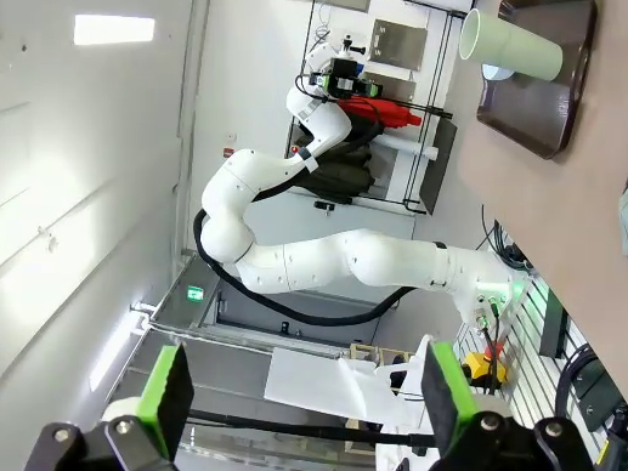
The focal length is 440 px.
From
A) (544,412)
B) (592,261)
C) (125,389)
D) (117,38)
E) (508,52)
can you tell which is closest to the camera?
(592,261)

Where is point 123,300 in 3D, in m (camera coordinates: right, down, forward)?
(-1.676, 0.574, 3.607)

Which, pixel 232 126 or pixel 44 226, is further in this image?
pixel 232 126

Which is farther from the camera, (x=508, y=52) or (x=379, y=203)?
(x=379, y=203)

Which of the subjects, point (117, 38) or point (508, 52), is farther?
point (117, 38)

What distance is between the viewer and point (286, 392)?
3.480 feet

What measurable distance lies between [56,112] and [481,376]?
95.67 inches

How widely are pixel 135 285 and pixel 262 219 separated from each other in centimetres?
151.9

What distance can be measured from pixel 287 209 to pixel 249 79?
1394 mm

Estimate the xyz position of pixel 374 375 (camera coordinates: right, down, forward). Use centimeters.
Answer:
(18.4, 42.0, 127.0)

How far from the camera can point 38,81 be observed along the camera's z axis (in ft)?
6.203

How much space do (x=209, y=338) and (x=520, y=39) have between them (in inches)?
145.57

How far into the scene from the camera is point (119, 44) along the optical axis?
2621mm

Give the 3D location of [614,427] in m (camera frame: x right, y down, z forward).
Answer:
(0.418, 0.265, 0.468)

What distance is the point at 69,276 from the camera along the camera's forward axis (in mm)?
2645

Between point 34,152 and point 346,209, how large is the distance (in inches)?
122.51

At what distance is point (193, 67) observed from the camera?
156.80 inches

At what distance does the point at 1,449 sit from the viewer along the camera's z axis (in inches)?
76.09

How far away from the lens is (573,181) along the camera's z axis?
549 millimetres

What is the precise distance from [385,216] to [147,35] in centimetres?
285.8

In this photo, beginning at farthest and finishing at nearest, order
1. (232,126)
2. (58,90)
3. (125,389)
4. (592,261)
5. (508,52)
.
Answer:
(232,126) → (125,389) → (58,90) → (508,52) → (592,261)

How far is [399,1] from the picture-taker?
146.66 inches

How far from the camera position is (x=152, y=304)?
14.277 ft
